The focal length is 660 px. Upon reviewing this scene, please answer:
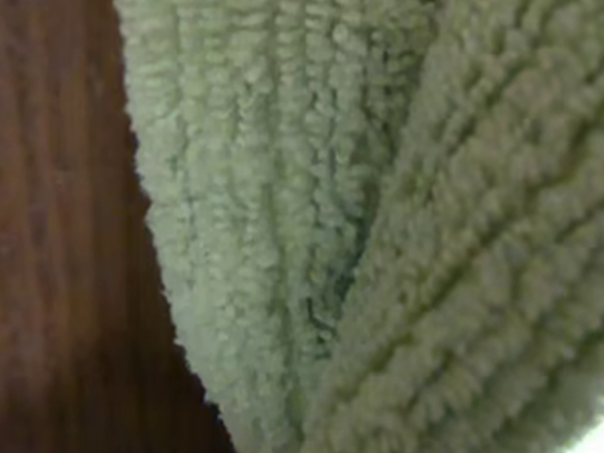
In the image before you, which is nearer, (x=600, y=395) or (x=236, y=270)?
(x=600, y=395)

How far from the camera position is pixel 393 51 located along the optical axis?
67 millimetres

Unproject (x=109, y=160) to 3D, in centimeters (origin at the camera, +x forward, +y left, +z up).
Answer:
(6.6, 1.9, 0.7)

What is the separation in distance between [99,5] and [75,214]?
2.0 centimetres

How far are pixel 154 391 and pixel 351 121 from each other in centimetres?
4.0

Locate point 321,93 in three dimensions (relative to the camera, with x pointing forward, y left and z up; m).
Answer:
(0.067, -0.002, 0.014)

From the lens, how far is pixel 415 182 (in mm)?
62

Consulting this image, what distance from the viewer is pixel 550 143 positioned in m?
0.050

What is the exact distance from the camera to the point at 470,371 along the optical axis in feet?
0.178

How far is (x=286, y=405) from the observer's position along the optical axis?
0.074m

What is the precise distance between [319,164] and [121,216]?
0.84 inches

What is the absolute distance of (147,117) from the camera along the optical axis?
65mm

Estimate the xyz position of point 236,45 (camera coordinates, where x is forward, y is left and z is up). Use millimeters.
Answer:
(66, 7, 18)

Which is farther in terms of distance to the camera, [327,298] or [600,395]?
[327,298]

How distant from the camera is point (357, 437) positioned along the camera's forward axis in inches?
2.41

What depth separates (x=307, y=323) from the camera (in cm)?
7.2

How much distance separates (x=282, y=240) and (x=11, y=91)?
0.030m

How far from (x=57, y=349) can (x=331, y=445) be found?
0.030 meters

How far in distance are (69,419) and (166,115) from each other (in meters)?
0.036

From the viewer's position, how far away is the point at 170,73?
6.4 cm
